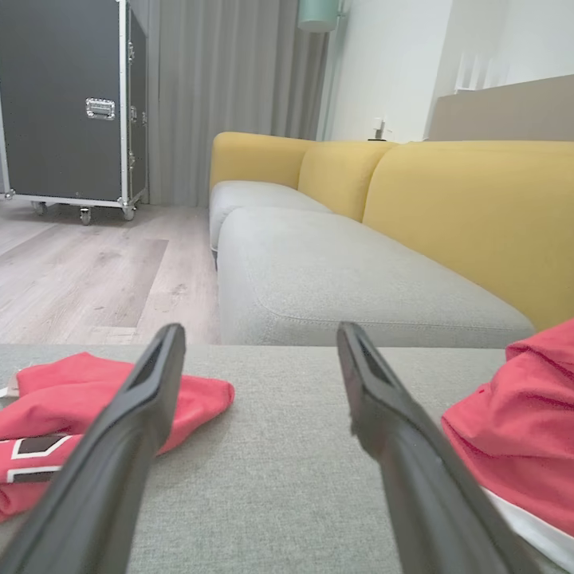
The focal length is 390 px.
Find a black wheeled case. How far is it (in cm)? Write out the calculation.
Location: (66, 95)
Endpoints: (1, 112), (131, 112)
Apparent size = 131 - 1 = 130 px
Physical size ≈ 71.9 cm
Depth = focal length × physical size / apparent size = 390 × 71.9 / 130 = 215.7 cm
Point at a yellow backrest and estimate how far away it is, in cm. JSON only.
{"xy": [546, 215], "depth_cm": 78.0}
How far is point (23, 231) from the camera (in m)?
2.173
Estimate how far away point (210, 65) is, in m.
3.171
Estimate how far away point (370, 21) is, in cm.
242.2
